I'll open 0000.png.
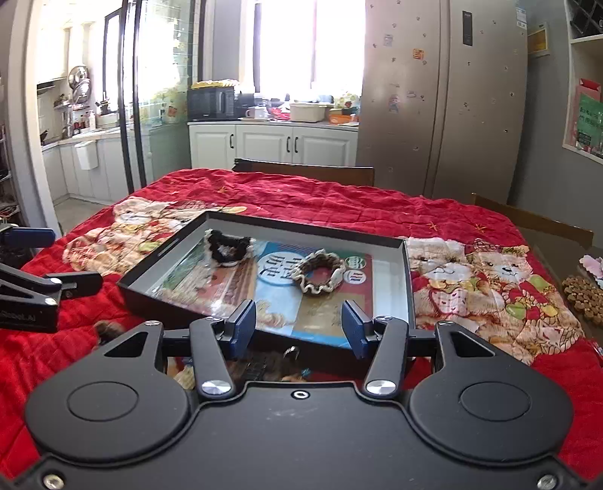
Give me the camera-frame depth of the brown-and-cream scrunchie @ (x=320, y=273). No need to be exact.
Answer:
Roughly 0.4 m.
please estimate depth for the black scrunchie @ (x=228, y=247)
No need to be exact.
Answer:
Roughly 0.4 m.
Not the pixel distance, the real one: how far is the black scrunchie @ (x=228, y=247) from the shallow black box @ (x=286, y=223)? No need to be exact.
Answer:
It's about 0.1 m.
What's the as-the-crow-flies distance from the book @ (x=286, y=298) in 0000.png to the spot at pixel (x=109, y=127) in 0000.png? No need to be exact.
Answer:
3.6 m
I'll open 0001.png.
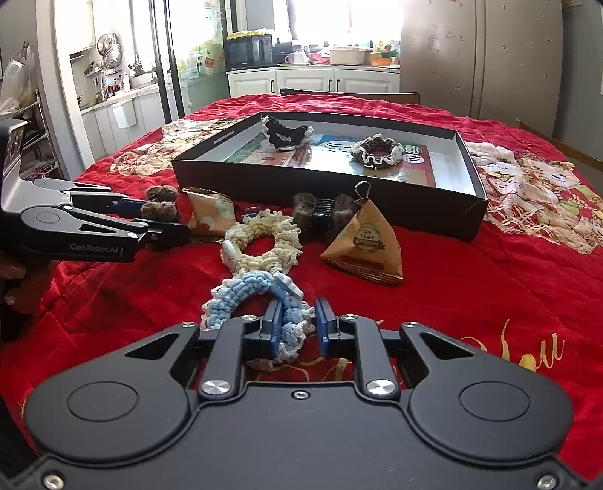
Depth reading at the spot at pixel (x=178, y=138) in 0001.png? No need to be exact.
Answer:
Around 0.5 m.
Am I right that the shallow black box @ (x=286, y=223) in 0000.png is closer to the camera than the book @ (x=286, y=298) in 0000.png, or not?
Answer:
no
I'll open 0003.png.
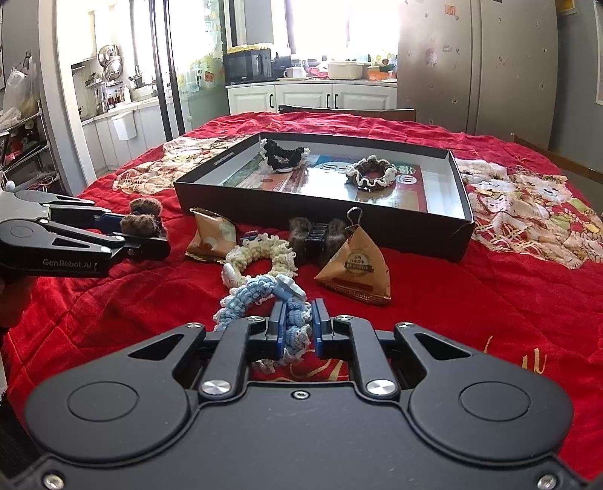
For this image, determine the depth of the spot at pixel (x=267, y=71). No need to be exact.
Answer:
That's 1.8 m.
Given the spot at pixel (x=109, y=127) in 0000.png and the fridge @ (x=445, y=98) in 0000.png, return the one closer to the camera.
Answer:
The fridge @ (x=445, y=98) in 0000.png is the nearer one.
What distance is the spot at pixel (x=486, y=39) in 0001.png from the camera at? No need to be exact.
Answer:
It's 0.9 m away.
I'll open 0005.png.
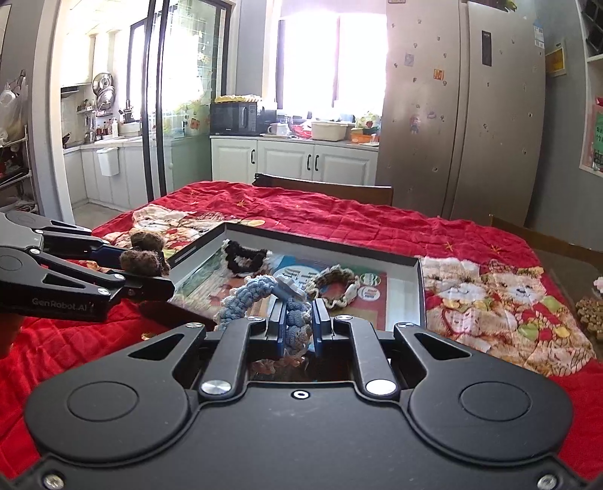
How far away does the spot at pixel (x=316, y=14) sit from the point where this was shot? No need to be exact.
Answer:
The spot at pixel (x=316, y=14) sits about 1.8 m away.
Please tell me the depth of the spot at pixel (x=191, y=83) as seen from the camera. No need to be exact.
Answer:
It's 1.9 m away.
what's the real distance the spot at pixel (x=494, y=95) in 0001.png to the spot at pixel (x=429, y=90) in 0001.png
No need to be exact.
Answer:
It's about 0.4 m.
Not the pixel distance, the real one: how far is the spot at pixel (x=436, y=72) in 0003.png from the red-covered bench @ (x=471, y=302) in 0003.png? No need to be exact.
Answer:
1.4 m or so.
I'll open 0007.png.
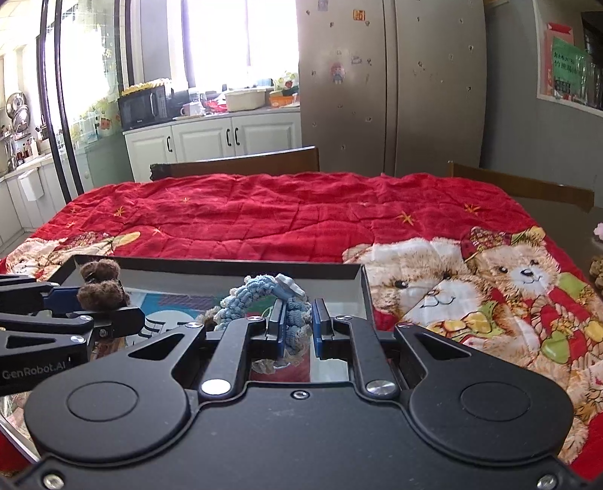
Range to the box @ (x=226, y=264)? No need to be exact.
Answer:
That's 0.2 m.
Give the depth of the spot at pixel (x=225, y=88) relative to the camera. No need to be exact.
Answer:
Around 1.9 m.
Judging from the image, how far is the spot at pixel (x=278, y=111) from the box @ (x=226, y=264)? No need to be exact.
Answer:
That's roughly 1.5 m.
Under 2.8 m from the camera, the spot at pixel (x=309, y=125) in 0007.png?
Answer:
yes
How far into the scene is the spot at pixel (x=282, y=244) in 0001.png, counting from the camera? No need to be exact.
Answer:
Somewhere near 0.2 m.
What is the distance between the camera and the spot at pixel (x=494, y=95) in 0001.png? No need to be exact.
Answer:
The depth is 1.0 m.
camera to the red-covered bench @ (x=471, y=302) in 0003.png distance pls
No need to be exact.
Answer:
Approximately 0.2 m.
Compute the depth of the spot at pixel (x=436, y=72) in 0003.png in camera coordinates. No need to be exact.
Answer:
That's 1.1 m.
